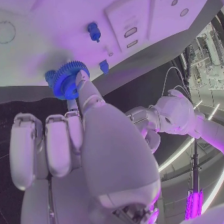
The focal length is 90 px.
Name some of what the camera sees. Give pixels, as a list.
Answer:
- blue gear [68,80]

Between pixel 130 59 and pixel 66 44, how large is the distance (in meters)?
0.209

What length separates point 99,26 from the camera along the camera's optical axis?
0.099 m

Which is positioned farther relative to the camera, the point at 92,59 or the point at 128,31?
the point at 92,59

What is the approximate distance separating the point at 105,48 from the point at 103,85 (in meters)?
0.279

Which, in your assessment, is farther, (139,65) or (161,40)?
(139,65)

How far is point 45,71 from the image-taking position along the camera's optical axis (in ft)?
0.386

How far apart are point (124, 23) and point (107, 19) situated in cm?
2.7

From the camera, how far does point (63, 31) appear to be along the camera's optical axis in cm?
7.7

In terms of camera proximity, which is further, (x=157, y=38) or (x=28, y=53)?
(x=157, y=38)

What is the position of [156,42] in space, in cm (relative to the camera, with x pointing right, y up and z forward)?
(12.7, 15.0, 20.3)

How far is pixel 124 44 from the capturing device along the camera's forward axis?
0.153 metres

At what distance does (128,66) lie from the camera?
0.313 m

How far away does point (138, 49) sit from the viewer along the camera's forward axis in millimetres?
207

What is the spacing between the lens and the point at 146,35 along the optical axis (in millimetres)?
154

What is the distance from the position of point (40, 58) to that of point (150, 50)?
0.282 meters

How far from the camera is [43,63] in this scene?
0.099m

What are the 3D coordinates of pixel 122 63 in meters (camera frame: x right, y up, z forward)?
(0.034, 0.121, 0.261)
